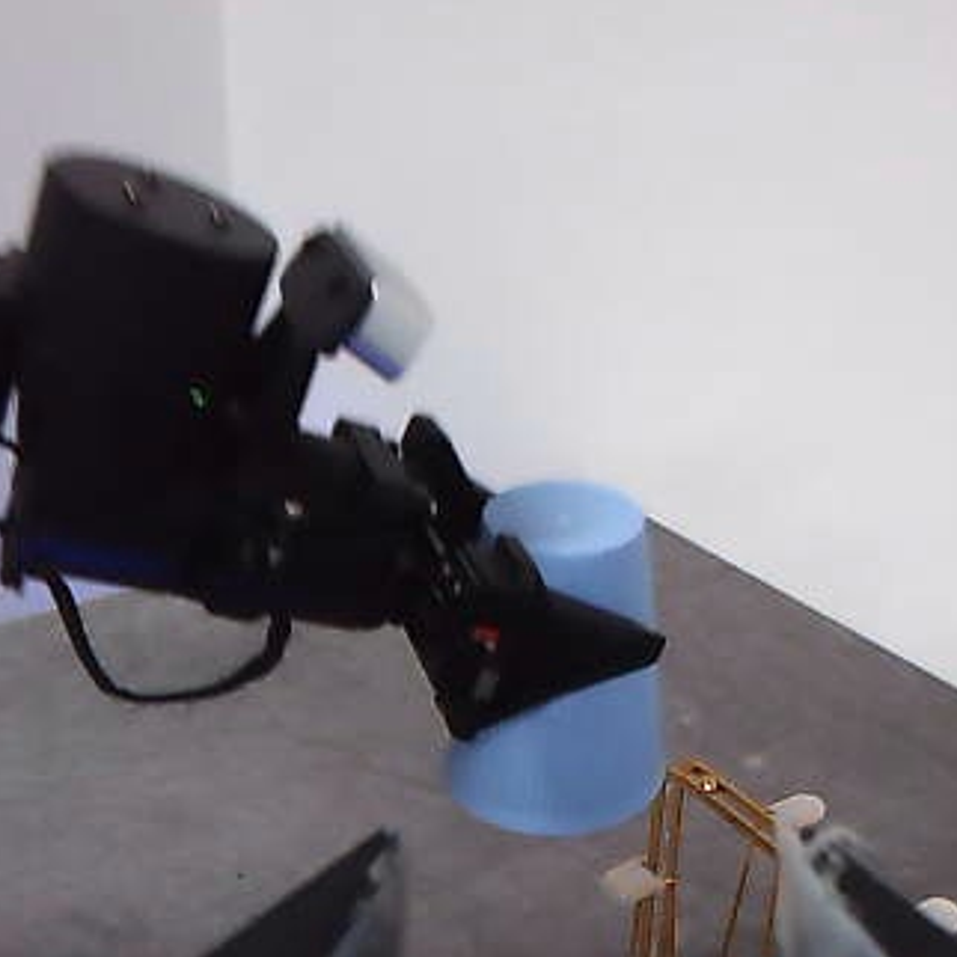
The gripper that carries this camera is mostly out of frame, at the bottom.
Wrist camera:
[request] Right or left: which way to slide the gripper toward the blue ribbed cup?
1. left
2. right
[reply] 1.
[request] remaining gripper advance to the blue ribbed cup?
1. 31.2 cm
2. 46.2 cm
[reply] 1.
